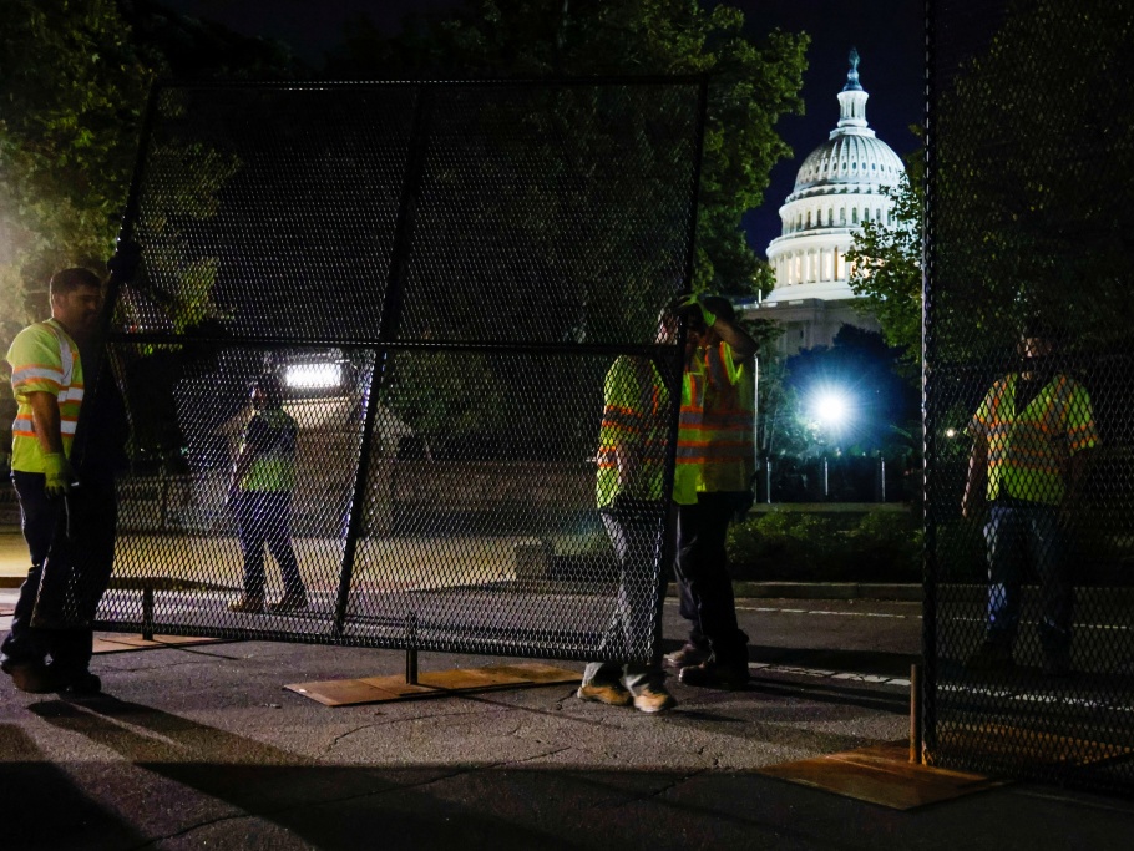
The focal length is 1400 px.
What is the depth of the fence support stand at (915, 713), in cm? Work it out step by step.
Endpoints: (915, 662), (915, 763)
Actual size ≈ 37.3 cm
Apparent size = 763 − 662 = 101 px
Distance from the camera = focal length × actual size / apparent size = 1400 × 37.3 / 101 = 517.0 cm
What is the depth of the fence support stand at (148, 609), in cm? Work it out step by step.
Endpoints: (148, 583), (147, 641)
Actual size ≈ 27.6 cm
Apparent size = √((148 − 147)² + (641 − 583)²) = 58 px
Distance from the camera = focal length × actual size / apparent size = 1400 × 27.6 / 58 = 666.2 cm
